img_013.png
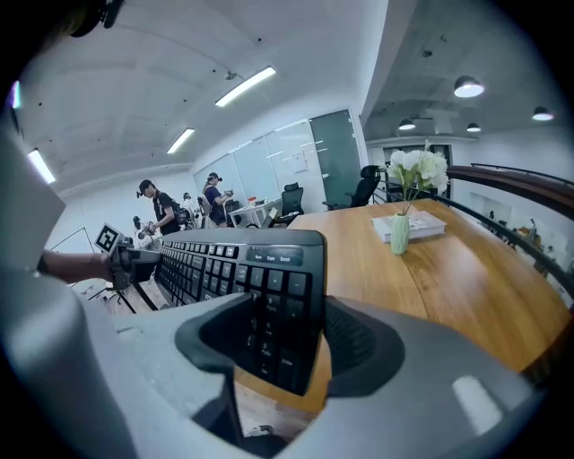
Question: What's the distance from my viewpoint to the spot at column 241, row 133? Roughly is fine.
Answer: The spot at column 241, row 133 sits about 3.2 m away.

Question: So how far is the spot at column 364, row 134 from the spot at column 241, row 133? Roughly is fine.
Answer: That's roughly 4.4 m.

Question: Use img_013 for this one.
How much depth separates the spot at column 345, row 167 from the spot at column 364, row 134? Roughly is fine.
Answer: About 1.4 m.

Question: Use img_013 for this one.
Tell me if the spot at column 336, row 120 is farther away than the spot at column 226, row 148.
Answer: no

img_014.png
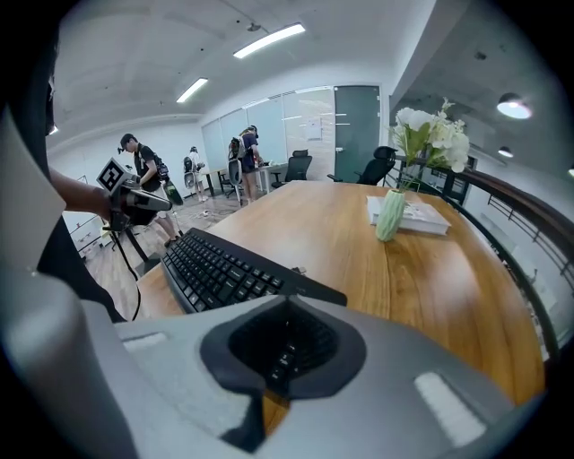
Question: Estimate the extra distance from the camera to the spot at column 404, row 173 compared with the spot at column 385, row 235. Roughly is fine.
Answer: Looks like 1.2 m.

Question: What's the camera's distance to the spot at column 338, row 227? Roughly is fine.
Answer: The depth is 0.4 m.

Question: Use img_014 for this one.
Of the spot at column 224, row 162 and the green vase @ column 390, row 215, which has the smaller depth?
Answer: The green vase @ column 390, row 215, I think.

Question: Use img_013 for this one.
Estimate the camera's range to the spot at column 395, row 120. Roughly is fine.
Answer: Close to 3.3 m.

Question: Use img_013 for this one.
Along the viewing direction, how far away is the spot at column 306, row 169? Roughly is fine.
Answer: Depth: 3.0 m.

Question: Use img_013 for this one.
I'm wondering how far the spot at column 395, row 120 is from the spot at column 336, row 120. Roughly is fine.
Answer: Somewhere around 3.3 m.

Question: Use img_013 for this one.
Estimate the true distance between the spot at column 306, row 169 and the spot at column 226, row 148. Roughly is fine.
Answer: I get 2.5 m.

